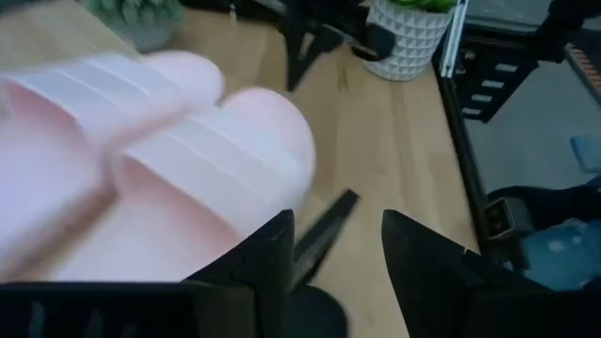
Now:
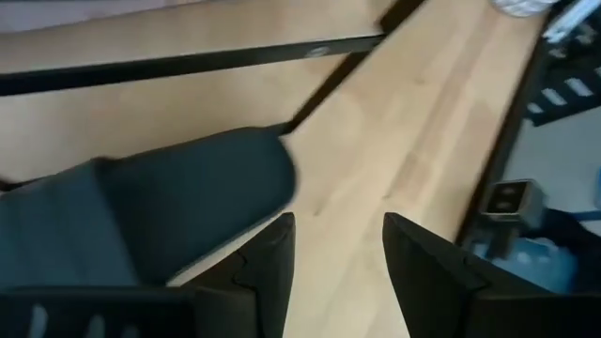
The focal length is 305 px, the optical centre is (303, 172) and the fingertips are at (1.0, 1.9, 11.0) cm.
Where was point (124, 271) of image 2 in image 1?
out of view
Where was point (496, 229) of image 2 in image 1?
[507, 245]
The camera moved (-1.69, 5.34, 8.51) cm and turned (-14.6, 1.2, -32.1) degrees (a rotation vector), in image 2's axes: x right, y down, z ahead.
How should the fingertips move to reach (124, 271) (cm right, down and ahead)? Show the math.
Match in image 1: out of view, so can't triangulate
Depth by eye: about 16.1 cm
Right of the camera: about -9.6 cm
Down from the camera: about 5.3 cm
Offset = (right, down, depth) - fingertips = (-9.6, 5.3, 16.1) - (1.0, 1.9, 11.0) = (-10.6, 3.4, 5.1) cm
Between the fingers? no
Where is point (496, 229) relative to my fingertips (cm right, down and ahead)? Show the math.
Match in image 1: (507, 245)
Lens distortion: small
Without the rotation = (507, 245) rotated by (14.6, -1.2, 32.1) degrees = (441, 257)
Disparity in x = 441 - 496 = -55 px
Pixels from centre = 441 - 303 = 138 px
Depth = (focal length * move right - pixels from centre * move ahead) / disparity = (305 * (-1.69) - 138 * 8.51) / (-55) = (-515.45 - 1174.38) / (-55) = -1689.83 / (-55) = 30.7 cm
Right of the camera: about 19.6 cm
Down from the camera: about 5.8 cm
Offset = (right, down, depth) - fingertips = (19.6, 5.8, 30.7) - (1.0, 1.9, 11.0) = (18.6, 3.9, 19.7) cm
Between the fingers? no
